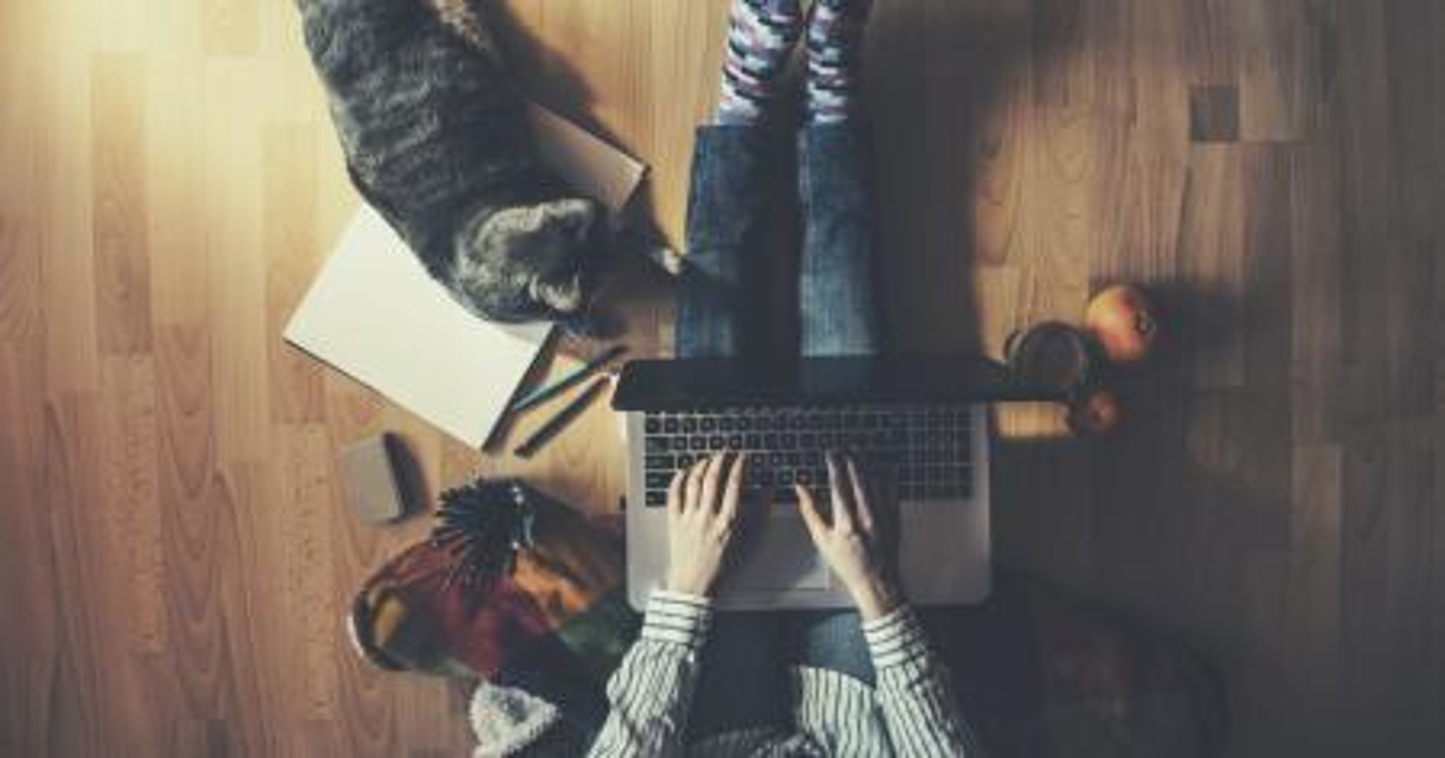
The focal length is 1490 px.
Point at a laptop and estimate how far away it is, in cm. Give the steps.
Pixel: (791, 451)
Edges: (630, 460), (987, 467)
Span in the image = √((987 − 630)² + (467 − 460)²) = 357 px
Actual span ≈ 37.9 cm
Distance from the camera = focal length × actual span ÷ span in the image = 1490 × 37.9 ÷ 357 = 158.2 cm
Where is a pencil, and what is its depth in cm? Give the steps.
Pixel: (563, 419)
Edges: (515, 454), (611, 377)
Span in the image = √((611 − 515)² + (454 − 377)²) = 123 px
Actual span ≈ 14.9 cm
Distance from the camera = focal length × actual span ÷ span in the image = 1490 × 14.9 ÷ 123 = 180.5 cm
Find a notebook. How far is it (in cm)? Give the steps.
Pixel: (425, 319)
Edges: (351, 377), (624, 155)
Span in the image = √((624 − 351)² + (377 − 155)²) = 352 px
Actual span ≈ 42.0 cm
Distance from the camera = focal length × actual span ÷ span in the image = 1490 × 42.0 ÷ 352 = 177.8 cm
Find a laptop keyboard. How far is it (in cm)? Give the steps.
Pixel: (807, 438)
Edges: (643, 444), (971, 448)
Span in the image = √((971 − 643)² + (448 − 444)²) = 328 px
Actual span ≈ 34.8 cm
Distance from the camera = focal length × actual span ÷ span in the image = 1490 × 34.8 ÷ 328 = 158.1 cm
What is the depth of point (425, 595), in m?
1.701
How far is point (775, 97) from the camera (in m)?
1.739
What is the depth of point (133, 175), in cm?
180.1
